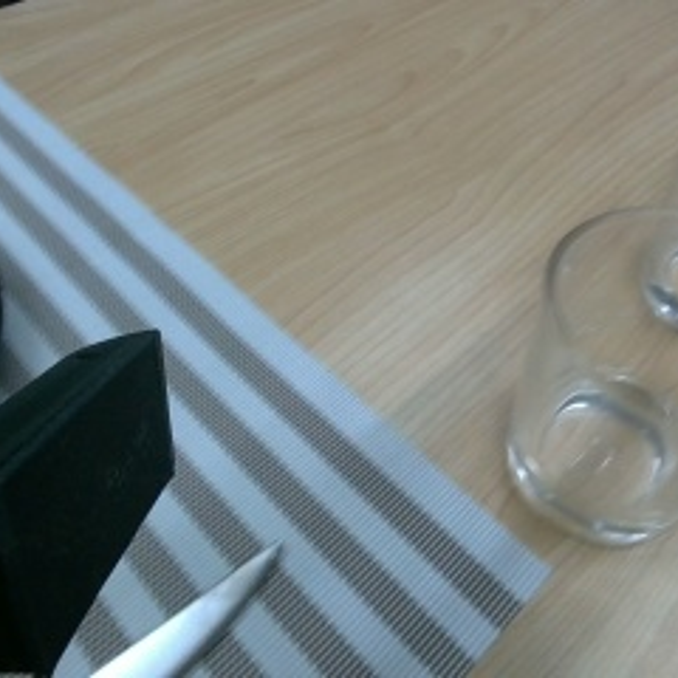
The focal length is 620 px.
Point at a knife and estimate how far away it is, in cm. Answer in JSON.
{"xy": [179, 642], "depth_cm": 17.6}
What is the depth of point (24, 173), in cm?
30.9
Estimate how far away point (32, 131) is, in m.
0.331
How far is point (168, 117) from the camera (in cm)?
34.1
